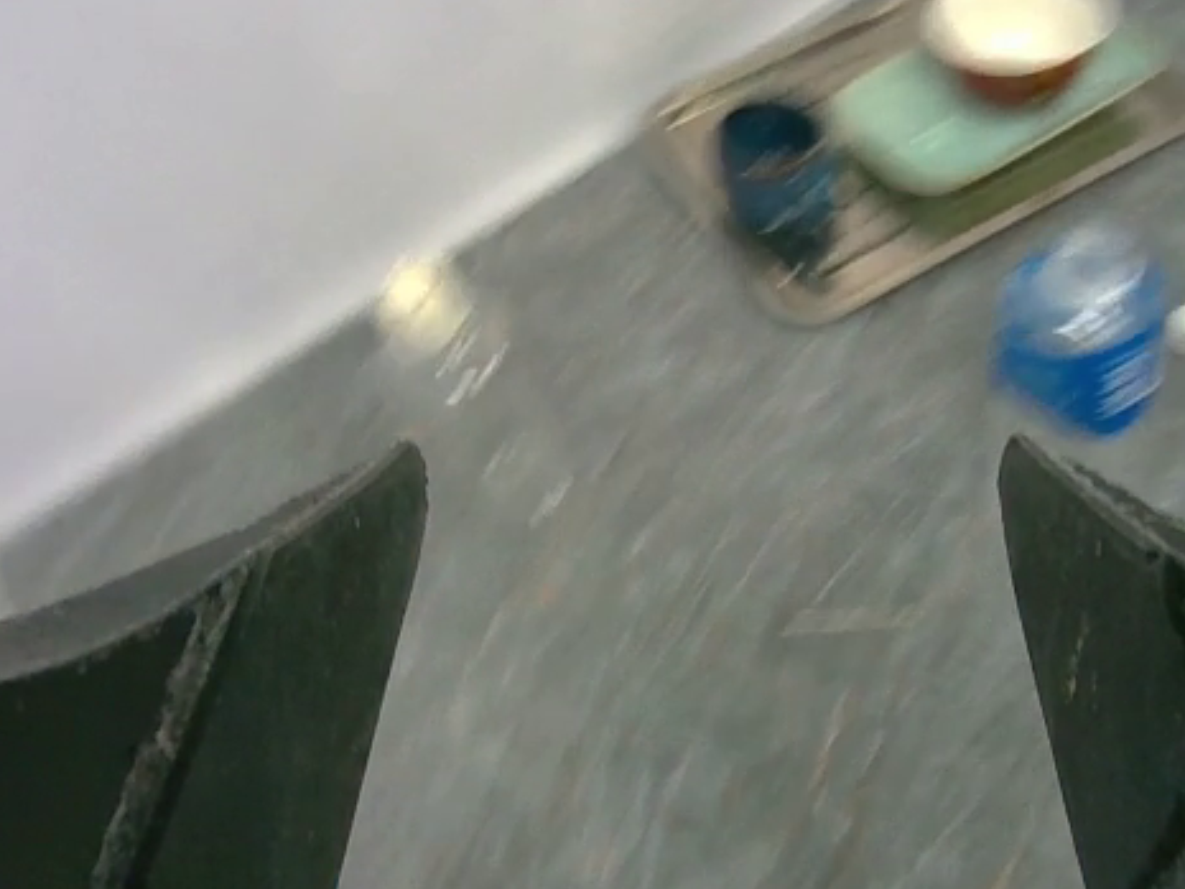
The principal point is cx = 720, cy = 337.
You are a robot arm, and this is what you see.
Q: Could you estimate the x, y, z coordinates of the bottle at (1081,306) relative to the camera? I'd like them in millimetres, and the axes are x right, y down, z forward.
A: 142, -12, 391
